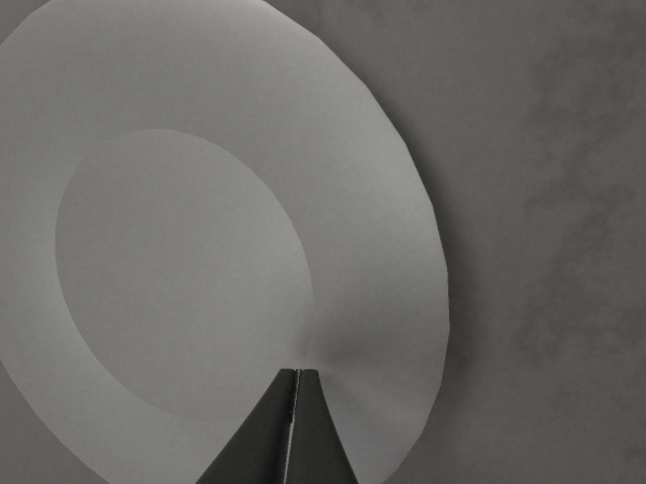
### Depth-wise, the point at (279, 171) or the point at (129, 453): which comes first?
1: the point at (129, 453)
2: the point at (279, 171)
2: the point at (279, 171)

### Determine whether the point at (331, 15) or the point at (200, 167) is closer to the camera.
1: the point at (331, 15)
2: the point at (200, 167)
1: the point at (331, 15)

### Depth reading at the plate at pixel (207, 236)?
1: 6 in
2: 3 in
1: 6 in

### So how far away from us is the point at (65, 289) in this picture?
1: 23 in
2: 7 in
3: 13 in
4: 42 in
2: 7 in

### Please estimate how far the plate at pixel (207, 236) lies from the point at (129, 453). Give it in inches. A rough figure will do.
5 in

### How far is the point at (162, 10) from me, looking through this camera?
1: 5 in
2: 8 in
1: 5 in

